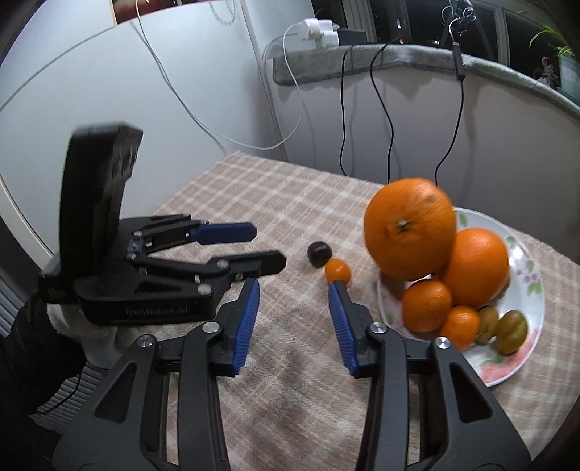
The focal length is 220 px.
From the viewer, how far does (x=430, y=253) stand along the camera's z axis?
4.67 inches

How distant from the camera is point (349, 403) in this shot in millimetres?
124

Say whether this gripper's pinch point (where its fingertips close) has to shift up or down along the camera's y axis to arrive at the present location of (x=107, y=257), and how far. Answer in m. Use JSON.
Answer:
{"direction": "up", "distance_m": 0.019}

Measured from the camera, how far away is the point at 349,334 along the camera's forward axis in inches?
3.09

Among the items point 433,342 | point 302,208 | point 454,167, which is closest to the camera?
point 433,342

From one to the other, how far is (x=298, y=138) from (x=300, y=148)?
3.0 centimetres

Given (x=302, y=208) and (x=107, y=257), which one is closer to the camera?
(x=107, y=257)

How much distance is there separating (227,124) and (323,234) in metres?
0.373

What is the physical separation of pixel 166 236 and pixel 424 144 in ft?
1.477

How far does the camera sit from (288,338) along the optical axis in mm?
176

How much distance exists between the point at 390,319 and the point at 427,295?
3.3 cm

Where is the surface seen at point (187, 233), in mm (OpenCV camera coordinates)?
(-87, 4, 172)

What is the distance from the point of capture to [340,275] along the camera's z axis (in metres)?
0.193

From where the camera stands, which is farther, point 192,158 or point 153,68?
point 192,158

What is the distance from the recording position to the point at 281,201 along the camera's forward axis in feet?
1.017

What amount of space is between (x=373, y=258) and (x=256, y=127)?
1.624 ft

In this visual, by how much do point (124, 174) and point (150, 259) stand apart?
0.194 feet

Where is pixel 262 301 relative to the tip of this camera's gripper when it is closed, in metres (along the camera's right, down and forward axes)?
(-0.030, 0.035, 0.080)

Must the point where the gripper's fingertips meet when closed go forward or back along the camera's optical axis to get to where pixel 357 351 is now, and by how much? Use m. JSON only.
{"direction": "back", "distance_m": 0.059}

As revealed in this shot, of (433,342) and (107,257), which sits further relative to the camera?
(107,257)

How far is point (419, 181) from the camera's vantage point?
133 mm

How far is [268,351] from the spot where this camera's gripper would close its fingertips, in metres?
0.081

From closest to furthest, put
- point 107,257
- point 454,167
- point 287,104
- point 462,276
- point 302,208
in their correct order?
point 107,257 < point 462,276 < point 302,208 < point 454,167 < point 287,104

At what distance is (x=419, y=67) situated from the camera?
0.842 feet

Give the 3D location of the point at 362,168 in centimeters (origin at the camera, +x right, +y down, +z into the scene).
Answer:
(17.0, -14.5, 50.5)

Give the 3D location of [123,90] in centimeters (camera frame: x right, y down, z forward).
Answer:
(-29.7, -24.4, 25.1)

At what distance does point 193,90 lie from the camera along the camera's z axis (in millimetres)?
361
